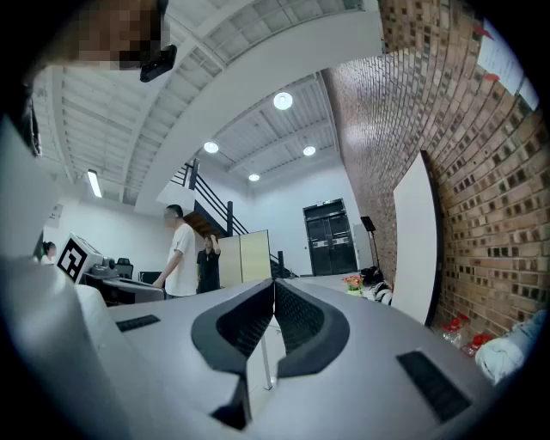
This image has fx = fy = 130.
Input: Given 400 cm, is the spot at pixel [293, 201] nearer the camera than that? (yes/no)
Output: no
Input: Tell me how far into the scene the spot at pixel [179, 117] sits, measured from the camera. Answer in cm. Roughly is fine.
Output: roughly 115 cm
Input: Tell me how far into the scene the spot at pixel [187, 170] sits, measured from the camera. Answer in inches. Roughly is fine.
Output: roughly 132 in
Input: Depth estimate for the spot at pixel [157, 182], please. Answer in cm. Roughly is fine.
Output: roughly 183 cm
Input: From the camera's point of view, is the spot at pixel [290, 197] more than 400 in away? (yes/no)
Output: no
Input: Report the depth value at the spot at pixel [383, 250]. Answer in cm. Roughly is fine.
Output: roughly 242 cm
